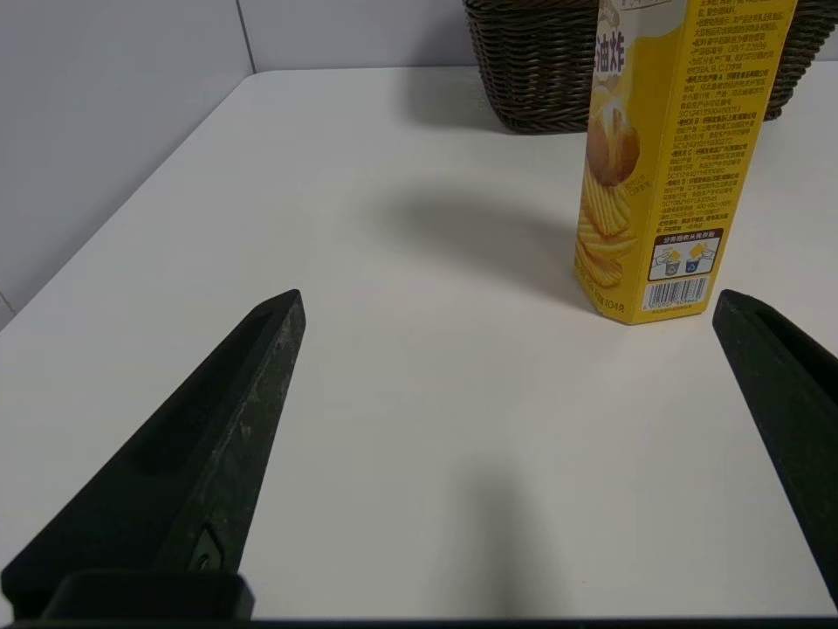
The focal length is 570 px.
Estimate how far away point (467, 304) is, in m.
0.294
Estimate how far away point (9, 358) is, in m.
0.272
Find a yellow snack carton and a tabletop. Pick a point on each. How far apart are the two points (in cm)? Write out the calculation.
Yellow snack carton: pixel (673, 157), depth ~ 22.0 cm
Tabletop: pixel (429, 393), depth ~ 24.9 cm
Gap across the image ~ 13.7 cm
Depth gap = 24.9 - 22.0 = 2.9 cm
Total distance = sqrt(gap across the image**2 + depth gap**2) = sqrt(13.7**2 + 2.9**2) = 14.0 cm
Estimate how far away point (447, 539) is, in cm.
19.7
